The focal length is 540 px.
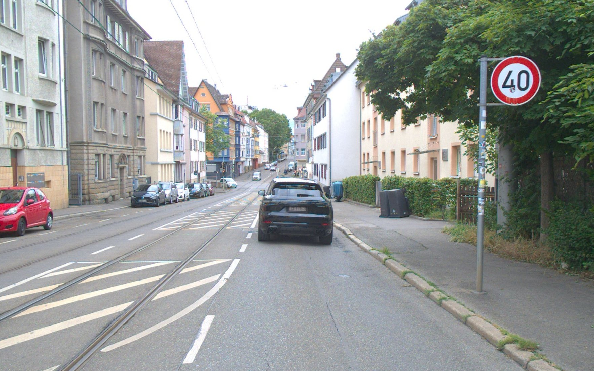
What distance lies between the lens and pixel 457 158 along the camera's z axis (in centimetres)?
2407

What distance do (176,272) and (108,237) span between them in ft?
21.6

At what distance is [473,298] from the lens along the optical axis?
6850 millimetres

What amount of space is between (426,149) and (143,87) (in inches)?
1181

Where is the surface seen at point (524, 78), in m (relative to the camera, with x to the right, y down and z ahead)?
(2.88, -1.29, 6.85)

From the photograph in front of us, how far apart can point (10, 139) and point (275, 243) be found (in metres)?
15.7

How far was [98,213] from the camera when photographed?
2709cm

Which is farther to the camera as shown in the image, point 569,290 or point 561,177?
point 561,177

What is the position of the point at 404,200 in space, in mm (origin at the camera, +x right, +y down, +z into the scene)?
(4037, 531, 20313)

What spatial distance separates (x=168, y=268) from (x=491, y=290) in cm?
554

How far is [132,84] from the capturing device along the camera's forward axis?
148 feet

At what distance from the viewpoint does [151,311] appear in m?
6.48

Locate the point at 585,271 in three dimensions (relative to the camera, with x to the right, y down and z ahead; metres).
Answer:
(4.29, 1.22, 8.04)

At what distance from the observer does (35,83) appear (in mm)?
25608

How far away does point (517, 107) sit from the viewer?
850cm

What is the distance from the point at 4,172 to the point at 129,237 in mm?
10761

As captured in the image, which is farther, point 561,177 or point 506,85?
point 561,177

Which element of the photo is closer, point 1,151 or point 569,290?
point 569,290

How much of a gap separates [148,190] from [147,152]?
19.0 metres

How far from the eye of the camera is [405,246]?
12022 mm

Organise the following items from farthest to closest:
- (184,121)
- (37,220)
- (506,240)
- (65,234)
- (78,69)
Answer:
(184,121), (78,69), (37,220), (65,234), (506,240)

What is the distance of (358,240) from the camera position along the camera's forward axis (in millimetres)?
14174

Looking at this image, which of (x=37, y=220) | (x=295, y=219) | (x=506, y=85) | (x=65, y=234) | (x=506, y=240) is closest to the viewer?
(x=506, y=85)
